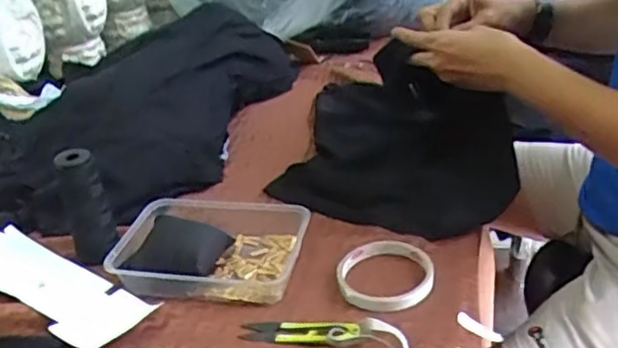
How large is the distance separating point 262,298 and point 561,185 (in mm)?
544

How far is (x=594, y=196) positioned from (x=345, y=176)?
310 mm

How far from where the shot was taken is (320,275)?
58.4 cm

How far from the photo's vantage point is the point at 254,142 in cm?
88.7

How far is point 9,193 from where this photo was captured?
708 millimetres

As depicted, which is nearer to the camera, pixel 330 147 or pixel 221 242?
pixel 221 242

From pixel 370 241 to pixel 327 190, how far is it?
133 millimetres

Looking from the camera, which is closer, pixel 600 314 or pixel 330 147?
pixel 600 314

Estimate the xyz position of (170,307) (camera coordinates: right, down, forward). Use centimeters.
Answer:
(-12.3, 11.9, 55.3)

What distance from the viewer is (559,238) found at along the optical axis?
3.024ft

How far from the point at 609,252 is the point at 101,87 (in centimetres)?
65.1

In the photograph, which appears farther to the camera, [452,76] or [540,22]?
[540,22]

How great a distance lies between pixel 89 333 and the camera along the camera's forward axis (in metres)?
0.53

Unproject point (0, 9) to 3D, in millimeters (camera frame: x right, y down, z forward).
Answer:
(-416, -223, 839)

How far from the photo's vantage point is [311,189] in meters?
0.73

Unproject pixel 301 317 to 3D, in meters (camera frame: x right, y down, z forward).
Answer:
(-0.006, 0.125, 0.541)

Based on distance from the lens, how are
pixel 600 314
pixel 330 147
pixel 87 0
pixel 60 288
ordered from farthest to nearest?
pixel 87 0, pixel 330 147, pixel 600 314, pixel 60 288

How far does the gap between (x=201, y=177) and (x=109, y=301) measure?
239 millimetres

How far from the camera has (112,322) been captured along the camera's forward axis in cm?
53.7

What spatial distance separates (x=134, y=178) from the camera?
2.284 ft

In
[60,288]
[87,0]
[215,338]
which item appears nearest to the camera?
[215,338]

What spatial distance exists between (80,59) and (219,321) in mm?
713

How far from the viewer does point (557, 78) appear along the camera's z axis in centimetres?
60.5
